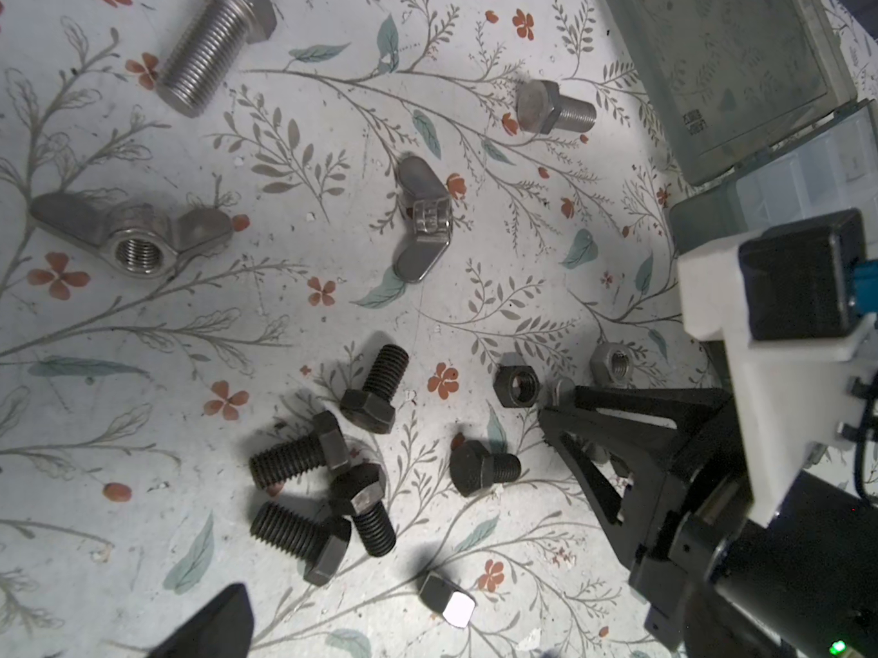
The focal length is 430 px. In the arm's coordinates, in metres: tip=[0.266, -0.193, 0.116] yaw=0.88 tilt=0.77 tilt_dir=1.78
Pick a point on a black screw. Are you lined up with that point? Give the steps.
Black screw: pixel (321, 449)
Going straight down, the gripper lands at: (347, 525)
Error right in the picture ≈ -0.011 m
Error up in the picture ≈ 0.027 m
Picture right, in the arm's axes = (cos(yaw), sin(yaw)) = (cos(0.88), sin(0.88)) = (0.637, 0.771)
Picture up, in the arm's axes = (-sin(yaw), cos(yaw)) = (-0.771, 0.637)
Move = error right × picture right + error up × picture up = -0.011 × (0.637, 0.771) + 0.027 × (-0.771, 0.637) = (-0.028, 0.009) m
New position = tip + move = (0.266, -0.193) + (-0.028, 0.009) = (0.238, -0.184) m
Length of the move = √((-0.028)² + 0.009²) = 0.029 m
Lined up (within 0.02 m)? 0.029 ≥ 0.02, so no
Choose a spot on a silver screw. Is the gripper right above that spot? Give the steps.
Silver screw: pixel (549, 111)
Going straight down, the gripper lands at: (347, 525)
Error right in the picture ≈ 0.099 m
Error up in the picture ≈ 0.186 m
Picture right, in the arm's axes = (cos(yaw), sin(yaw)) = (cos(0.88), sin(0.88)) = (0.637, 0.771)
Picture up, in the arm's axes = (-sin(yaw), cos(yaw)) = (-0.771, 0.637)
Move = error right × picture right + error up × picture up = 0.099 × (0.637, 0.771) + 0.186 × (-0.771, 0.637) = (-0.080, 0.195) m
New position = tip + move = (0.266, -0.193) + (-0.080, 0.195) = (0.186, 0.002) m
Length of the move = √((-0.080)² + 0.195²) = 0.211 m
Lined up (within 0.02 m)? 0.211 ≥ 0.02, so no
